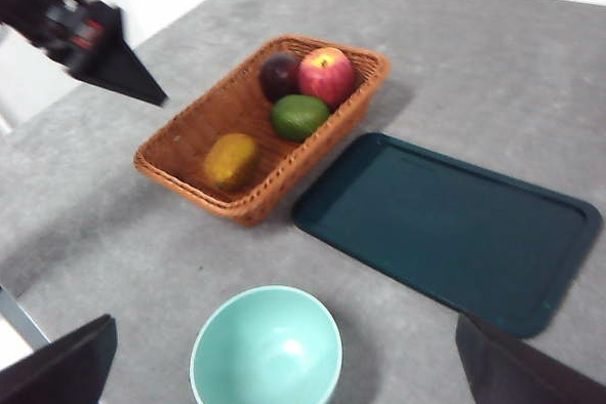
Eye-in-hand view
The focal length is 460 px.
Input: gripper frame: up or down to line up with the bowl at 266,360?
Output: Down
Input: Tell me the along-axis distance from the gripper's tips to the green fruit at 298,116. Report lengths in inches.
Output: 17.1 in
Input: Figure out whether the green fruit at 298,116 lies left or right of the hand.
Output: Right
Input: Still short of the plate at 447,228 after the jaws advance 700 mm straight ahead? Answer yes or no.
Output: No
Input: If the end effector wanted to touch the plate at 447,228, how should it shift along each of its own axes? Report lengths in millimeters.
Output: Right: 159 mm, down: 103 mm and forward: 316 mm
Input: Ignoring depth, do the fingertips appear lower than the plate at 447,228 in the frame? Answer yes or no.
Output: Yes
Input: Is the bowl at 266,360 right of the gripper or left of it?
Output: Left
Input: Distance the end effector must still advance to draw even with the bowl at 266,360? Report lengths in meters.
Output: 0.236 m
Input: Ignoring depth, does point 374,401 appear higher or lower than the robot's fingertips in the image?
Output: Lower
